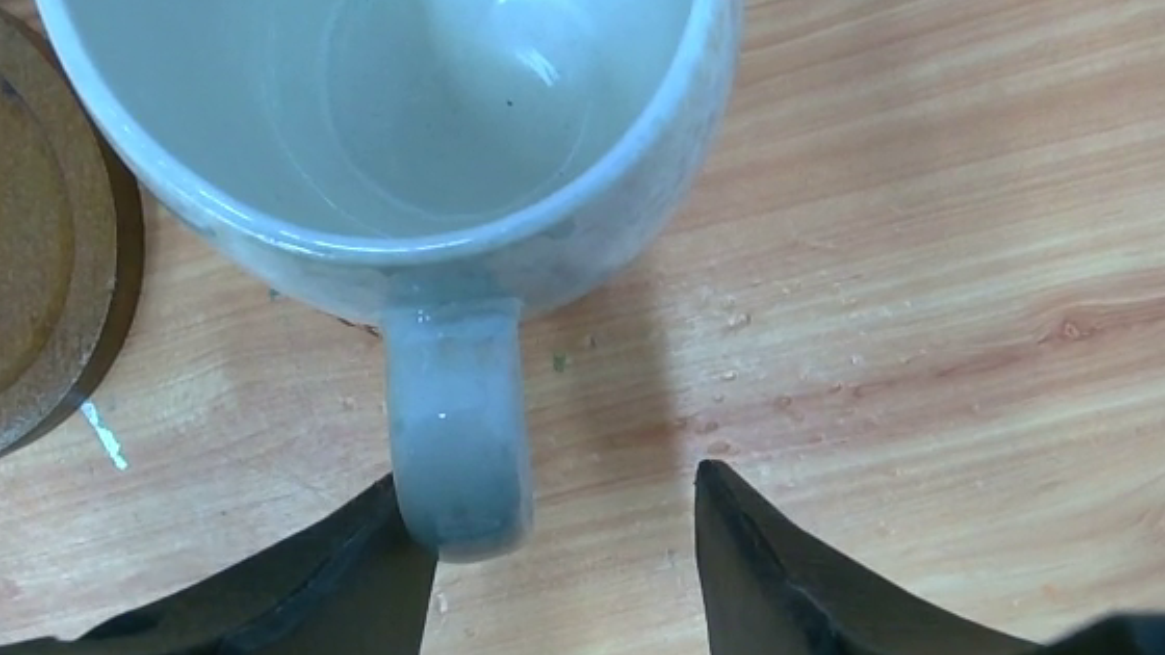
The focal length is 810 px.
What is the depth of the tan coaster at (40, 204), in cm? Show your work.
Real size ≈ 8.3 cm
Opposite edges: (42, 42), (42, 433)
Size in the image = 433 − 42 = 391 px
Depth = focal length × real size / size in the image = 810 × 8.3 / 391 = 17.2 cm
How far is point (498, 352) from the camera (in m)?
0.109
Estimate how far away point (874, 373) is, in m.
0.192
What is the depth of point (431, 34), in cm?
17.4
